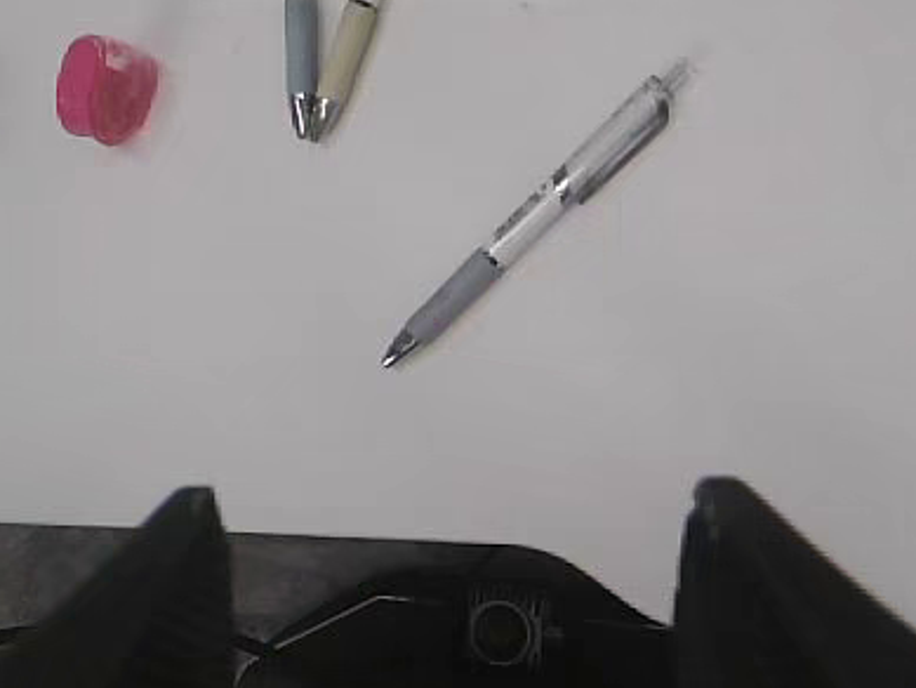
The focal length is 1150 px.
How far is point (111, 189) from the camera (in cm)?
46.7
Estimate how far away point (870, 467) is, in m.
0.36
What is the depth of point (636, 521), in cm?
38.3
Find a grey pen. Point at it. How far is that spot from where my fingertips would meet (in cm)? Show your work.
Where the fingertips would meet: pixel (445, 515), depth ≈ 12.1 cm
Grey pen: pixel (644, 116), depth ≈ 39.2 cm
Ahead = object depth − fingertip depth = 39.2 − 12.1 = 27.1 cm
Right of the fingertips ≈ 6.5 cm
Down from the fingertips ≈ -7.8 cm
Total distance = √(ahead² + right² + down²) = √(27.1² + 6.5² + (-7.8)²) = 28.9 cm
